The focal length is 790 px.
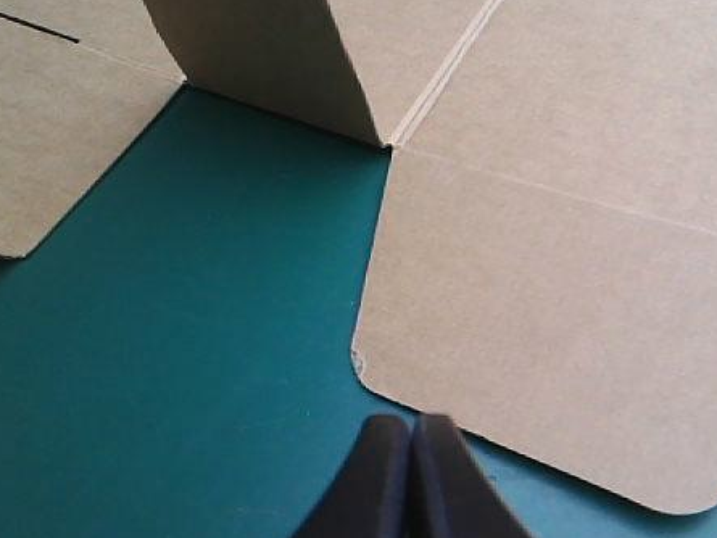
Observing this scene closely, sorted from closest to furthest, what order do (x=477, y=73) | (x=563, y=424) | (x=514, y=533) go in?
(x=514, y=533)
(x=563, y=424)
(x=477, y=73)

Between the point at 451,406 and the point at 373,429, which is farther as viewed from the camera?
the point at 451,406

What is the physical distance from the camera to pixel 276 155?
31.9 centimetres

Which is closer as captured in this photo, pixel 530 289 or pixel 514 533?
pixel 514 533

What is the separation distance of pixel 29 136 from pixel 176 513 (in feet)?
0.579

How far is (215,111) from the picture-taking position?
0.336 m

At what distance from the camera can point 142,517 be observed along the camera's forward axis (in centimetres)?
24.3

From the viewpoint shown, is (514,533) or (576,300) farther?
(576,300)

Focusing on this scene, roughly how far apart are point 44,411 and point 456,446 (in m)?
0.199

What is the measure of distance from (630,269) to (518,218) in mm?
44

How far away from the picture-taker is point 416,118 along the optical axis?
323 millimetres

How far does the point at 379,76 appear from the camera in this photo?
338 millimetres

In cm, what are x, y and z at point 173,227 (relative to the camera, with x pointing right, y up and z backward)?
(-6.9, 1.5, -30.3)

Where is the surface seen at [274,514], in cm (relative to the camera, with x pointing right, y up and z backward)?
(-2.5, -7.3, -24.0)

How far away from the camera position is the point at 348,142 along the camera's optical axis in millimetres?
320

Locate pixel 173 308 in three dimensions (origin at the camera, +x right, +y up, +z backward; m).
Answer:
(-0.065, -0.014, -0.284)

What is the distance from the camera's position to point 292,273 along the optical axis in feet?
0.944

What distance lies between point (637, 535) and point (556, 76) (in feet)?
0.616

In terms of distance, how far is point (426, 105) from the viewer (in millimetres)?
326

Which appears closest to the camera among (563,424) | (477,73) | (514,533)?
(514,533)

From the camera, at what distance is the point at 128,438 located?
258 mm

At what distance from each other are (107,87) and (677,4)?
0.252 meters

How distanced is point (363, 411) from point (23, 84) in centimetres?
21.5
